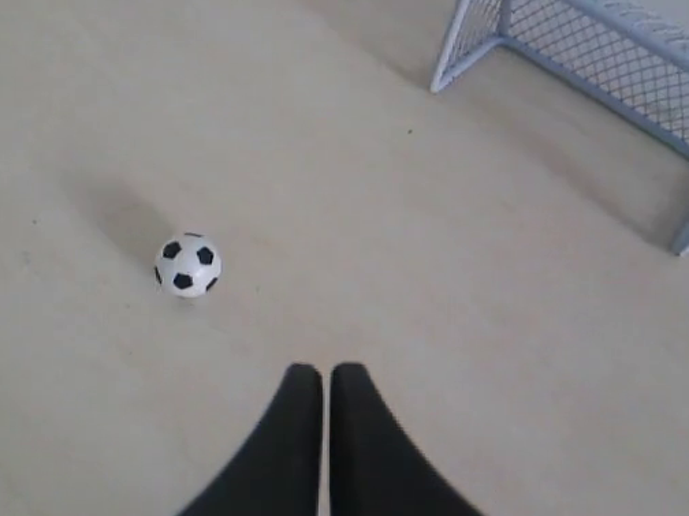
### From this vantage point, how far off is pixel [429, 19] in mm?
about 529mm

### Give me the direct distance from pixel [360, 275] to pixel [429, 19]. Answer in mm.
about 245mm

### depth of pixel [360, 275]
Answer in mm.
about 399mm

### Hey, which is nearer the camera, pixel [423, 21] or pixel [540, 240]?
pixel [540, 240]

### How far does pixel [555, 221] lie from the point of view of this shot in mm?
about 436mm

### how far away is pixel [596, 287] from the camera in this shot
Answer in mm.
about 413mm

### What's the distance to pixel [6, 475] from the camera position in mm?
about 321mm

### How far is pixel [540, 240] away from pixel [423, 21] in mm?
about 212mm

